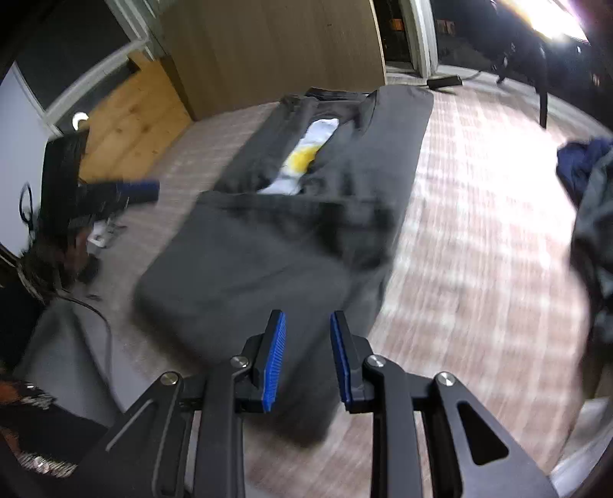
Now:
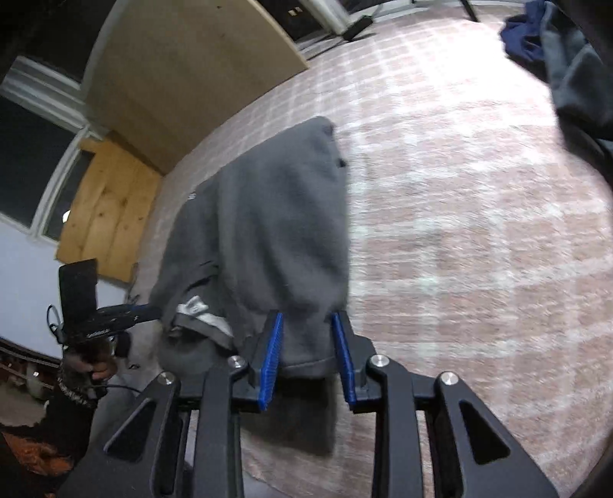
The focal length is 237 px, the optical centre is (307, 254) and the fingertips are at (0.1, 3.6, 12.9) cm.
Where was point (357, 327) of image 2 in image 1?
[380, 340]
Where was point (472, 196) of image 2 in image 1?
[494, 269]
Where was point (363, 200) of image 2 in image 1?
[413, 237]
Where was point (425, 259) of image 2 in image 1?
[449, 302]
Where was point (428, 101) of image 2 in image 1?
[484, 180]
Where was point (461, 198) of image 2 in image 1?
[486, 267]
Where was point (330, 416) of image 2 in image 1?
[324, 414]
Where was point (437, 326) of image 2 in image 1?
[444, 354]
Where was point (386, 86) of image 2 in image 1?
[455, 150]
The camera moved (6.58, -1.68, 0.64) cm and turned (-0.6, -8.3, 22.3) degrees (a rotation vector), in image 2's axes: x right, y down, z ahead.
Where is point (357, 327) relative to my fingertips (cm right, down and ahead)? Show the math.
Same point in image 1: (380, 340)
Lens distortion: too large to triangulate
Estimated depth ~ 14.9 cm
Right of the camera ~ 3.3 cm
Down from the camera ~ 4.8 cm
Offset = (right, down, depth) - fingertips = (3.3, 4.8, 14.9) - (0.1, 3.6, 12.9) = (3.2, 1.2, 2.0) cm
Between the fingers? no
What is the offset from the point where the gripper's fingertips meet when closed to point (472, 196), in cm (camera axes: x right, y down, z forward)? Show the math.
Same point in image 1: (494, 269)
Lens distortion: too large to triangulate
Estimated depth ~ 12.6 cm
Right of the camera ~ 11.0 cm
Down from the camera ~ -3.9 cm
Offset = (right, down, depth) - fingertips = (11.0, -3.9, 12.6) - (0.1, 3.6, 12.9) = (10.9, -7.5, -0.3) cm
Between the fingers? no
